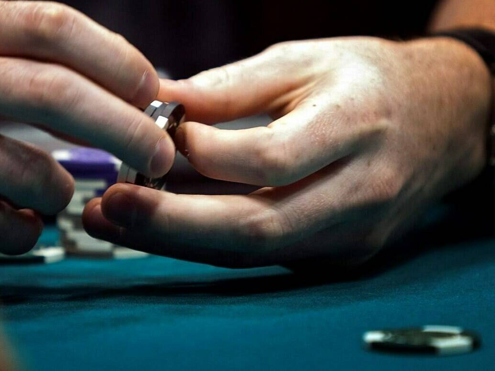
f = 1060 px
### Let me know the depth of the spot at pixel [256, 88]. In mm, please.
It's 479 mm away.

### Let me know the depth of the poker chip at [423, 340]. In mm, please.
It's 354 mm away.

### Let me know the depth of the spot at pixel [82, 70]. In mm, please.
It's 427 mm away.

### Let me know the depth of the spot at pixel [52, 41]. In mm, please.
It's 420 mm away.

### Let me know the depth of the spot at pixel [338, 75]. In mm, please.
It's 479 mm away.

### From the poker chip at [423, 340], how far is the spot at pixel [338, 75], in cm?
About 16.0 cm apart.

